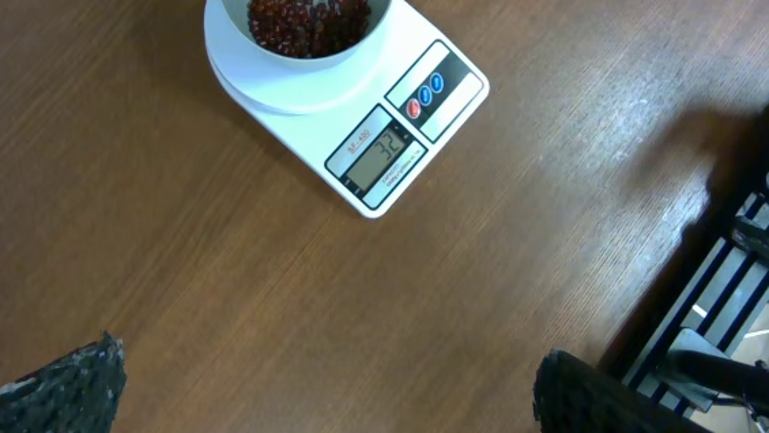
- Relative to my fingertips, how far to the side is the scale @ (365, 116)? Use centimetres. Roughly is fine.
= 2 right
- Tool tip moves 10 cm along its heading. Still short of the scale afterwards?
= Yep
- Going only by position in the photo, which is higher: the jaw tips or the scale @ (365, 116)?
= The scale @ (365, 116)
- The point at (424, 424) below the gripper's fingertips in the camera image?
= Yep
